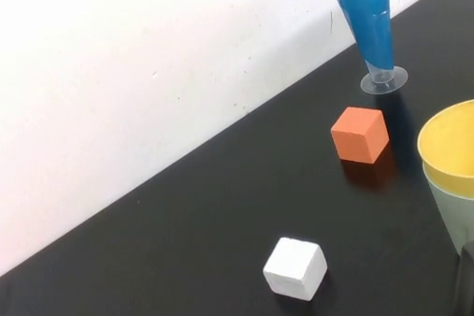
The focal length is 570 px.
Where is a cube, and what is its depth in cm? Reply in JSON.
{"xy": [295, 267], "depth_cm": 40.8}
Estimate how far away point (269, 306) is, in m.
0.420
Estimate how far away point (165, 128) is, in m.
0.601
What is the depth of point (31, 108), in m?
0.519
